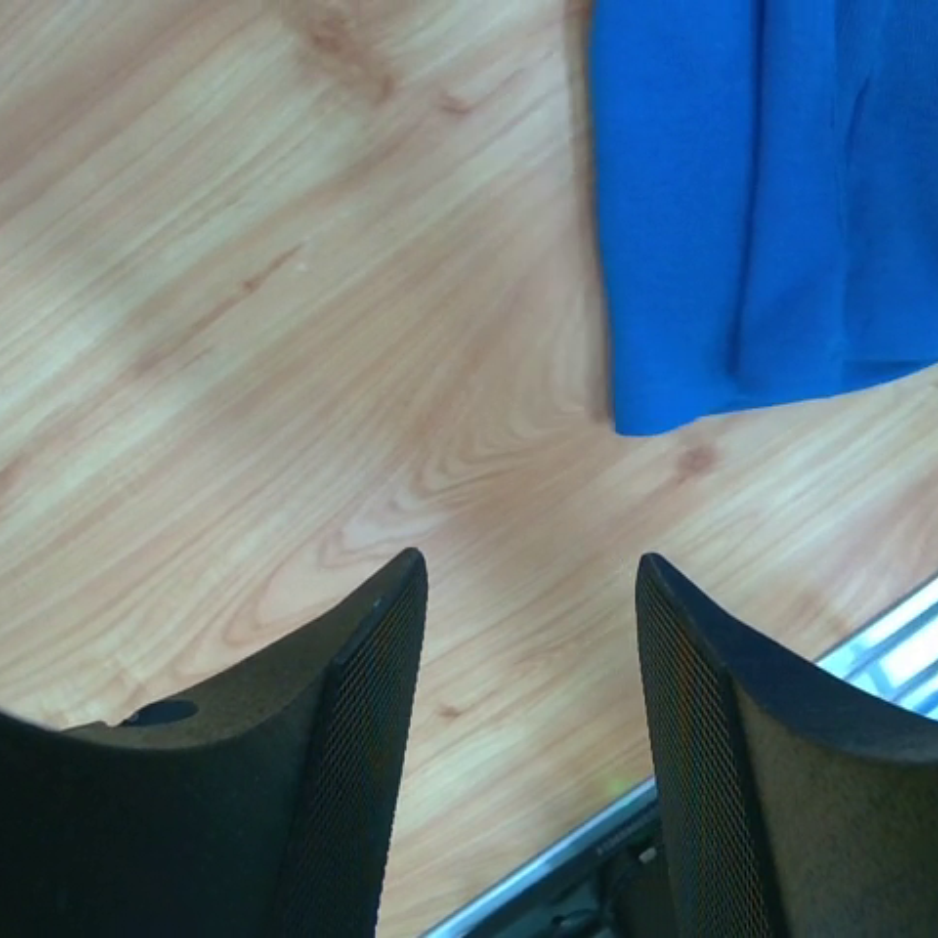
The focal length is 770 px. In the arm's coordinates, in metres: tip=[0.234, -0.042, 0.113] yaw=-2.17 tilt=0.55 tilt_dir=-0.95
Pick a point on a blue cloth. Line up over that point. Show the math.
Blue cloth: pixel (823, 170)
Where the gripper would land: (463, 424)
Gap right in the picture ≈ 0.111 m
Gap up in the picture ≈ 0.078 m
Picture right, in the arm's axes = (cos(yaw), sin(yaw)) = (cos(-2.17), sin(-2.17)) = (-0.564, -0.826)
Picture up, in the arm's axes = (-sin(yaw), cos(yaw)) = (0.826, -0.564)
Move = gap right · picture right + gap up · picture up = 0.111 · (-0.564, -0.826) + 0.078 · (0.826, -0.564) = (0.002, -0.136) m
Target = tip + move = (0.234, -0.042) + (0.002, -0.136) = (0.236, -0.178) m
Length of the move = √(0.002² + (-0.136)²) = 0.136 m
Already lined up (within 0.02 m)? 0.136 ≥ 0.02, so no
